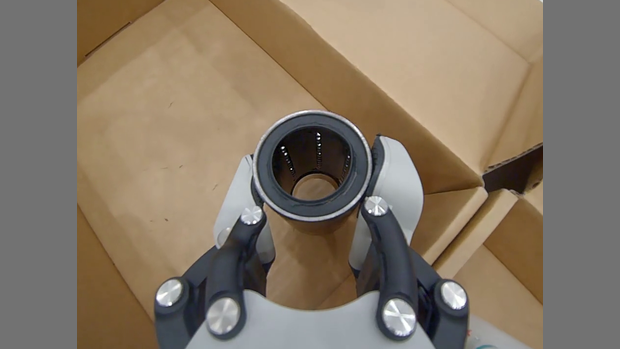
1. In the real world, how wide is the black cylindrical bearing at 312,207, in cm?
around 5.2 centimetres
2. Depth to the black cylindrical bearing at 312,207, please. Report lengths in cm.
around 9.7 centimetres
